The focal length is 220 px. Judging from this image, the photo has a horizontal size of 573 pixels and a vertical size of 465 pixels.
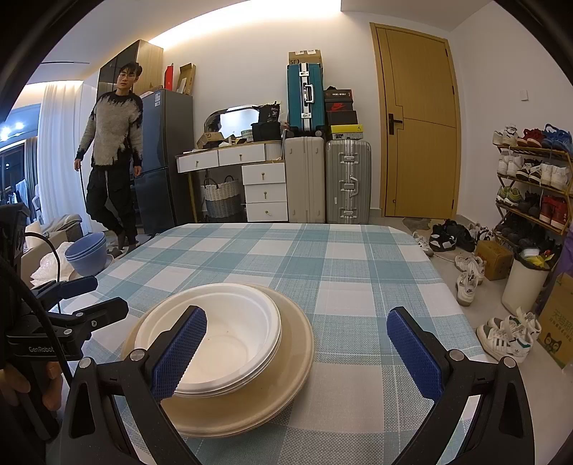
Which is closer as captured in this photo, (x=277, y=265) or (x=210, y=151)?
(x=277, y=265)

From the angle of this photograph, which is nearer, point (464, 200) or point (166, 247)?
point (166, 247)

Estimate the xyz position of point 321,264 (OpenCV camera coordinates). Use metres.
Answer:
(0.045, 0.029, 0.402)

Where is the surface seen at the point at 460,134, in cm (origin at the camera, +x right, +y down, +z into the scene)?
(189.1, -131.5, 175.0)

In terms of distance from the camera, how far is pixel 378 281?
33.9 cm

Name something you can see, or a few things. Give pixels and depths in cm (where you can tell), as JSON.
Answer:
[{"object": "fuzzy sweater", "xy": [113, 136]}, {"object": "grey fridge", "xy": [165, 157], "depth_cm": 175.1}]

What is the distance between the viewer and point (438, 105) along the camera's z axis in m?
1.678

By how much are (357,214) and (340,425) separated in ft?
5.785

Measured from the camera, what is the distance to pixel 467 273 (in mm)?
979

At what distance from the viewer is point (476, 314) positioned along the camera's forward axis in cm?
79.9

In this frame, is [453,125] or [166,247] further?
[453,125]

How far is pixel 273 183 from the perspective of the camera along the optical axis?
1799 mm

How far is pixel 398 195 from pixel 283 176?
130.2 cm

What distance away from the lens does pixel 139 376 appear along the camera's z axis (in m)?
0.048

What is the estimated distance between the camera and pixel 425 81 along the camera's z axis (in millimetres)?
1584

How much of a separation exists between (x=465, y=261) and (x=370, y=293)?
1330 mm

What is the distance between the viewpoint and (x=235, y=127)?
2.072m

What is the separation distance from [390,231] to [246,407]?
0.520 meters
